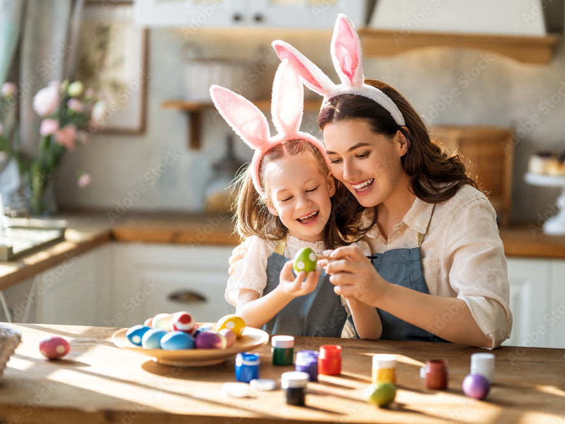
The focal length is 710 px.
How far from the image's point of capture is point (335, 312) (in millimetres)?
1680

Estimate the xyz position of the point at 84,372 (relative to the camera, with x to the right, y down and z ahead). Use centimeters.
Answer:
(-35, 28, 125)

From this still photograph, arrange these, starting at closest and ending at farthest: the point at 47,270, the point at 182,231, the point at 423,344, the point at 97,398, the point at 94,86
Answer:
the point at 97,398, the point at 423,344, the point at 47,270, the point at 182,231, the point at 94,86

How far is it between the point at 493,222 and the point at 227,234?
1497 millimetres

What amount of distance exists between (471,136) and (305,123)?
31.4 inches

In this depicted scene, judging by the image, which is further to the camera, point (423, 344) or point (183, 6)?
point (183, 6)

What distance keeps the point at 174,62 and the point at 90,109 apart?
46cm

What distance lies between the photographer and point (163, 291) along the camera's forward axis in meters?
3.01

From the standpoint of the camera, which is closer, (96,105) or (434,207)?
(434,207)

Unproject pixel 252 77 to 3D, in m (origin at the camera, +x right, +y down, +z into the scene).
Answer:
(-0.14, -0.64, 3.33)

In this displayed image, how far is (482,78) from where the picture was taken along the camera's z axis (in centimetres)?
330

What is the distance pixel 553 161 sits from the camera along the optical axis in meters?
2.96

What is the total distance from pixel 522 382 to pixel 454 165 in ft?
2.12

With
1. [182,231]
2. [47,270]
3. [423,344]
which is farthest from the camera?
[182,231]

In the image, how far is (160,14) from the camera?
3071 millimetres

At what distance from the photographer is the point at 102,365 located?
4.23 ft

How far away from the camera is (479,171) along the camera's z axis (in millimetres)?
3048

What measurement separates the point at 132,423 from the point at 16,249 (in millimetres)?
1425

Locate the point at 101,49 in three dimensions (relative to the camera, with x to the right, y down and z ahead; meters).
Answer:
(-0.88, -0.79, 3.44)

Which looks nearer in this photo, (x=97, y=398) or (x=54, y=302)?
(x=97, y=398)

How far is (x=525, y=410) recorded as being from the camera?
1092 mm

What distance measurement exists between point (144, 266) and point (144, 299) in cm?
14

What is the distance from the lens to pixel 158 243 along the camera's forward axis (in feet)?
9.73
